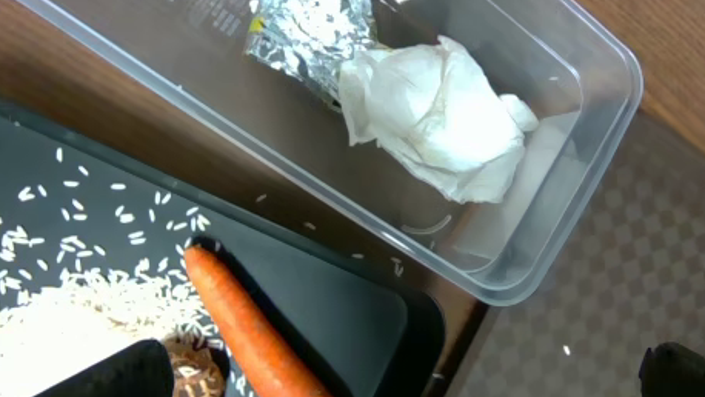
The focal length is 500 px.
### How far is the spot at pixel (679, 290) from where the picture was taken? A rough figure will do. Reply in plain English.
The spot at pixel (679, 290) sits 32 cm from the camera.

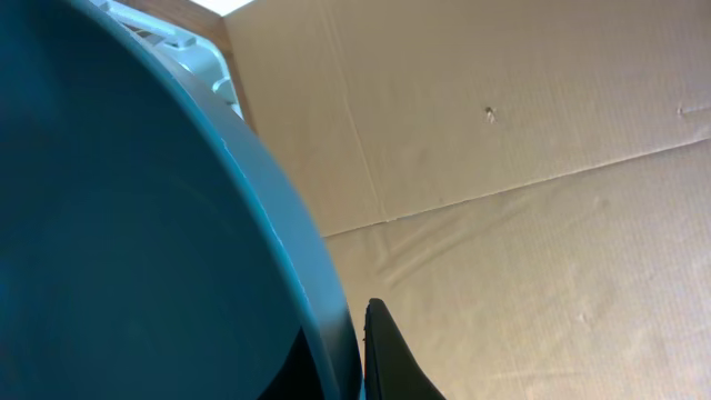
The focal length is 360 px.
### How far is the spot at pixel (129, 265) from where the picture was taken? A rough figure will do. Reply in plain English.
The spot at pixel (129, 265) sits 14 cm from the camera.

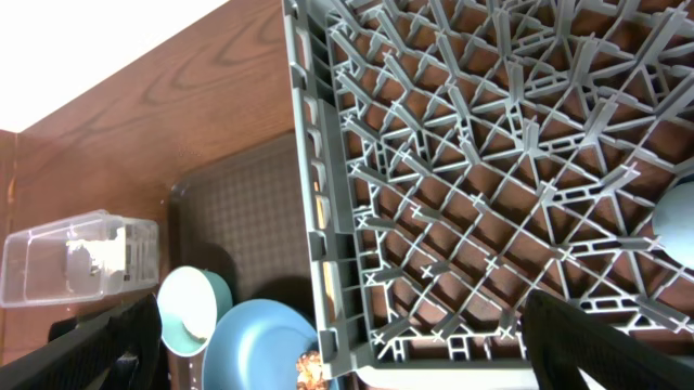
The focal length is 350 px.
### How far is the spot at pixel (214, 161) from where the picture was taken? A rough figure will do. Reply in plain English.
The spot at pixel (214, 161) sits 57 cm from the camera.

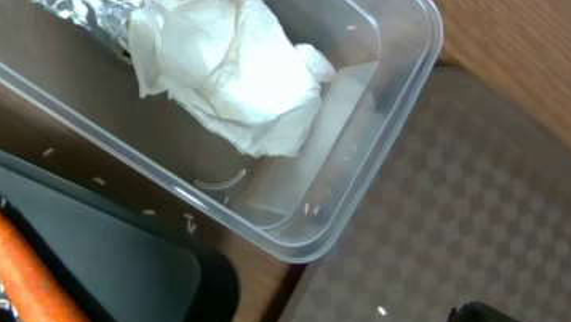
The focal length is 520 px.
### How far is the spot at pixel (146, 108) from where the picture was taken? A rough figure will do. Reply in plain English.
The spot at pixel (146, 108) sits 28 cm from the camera.

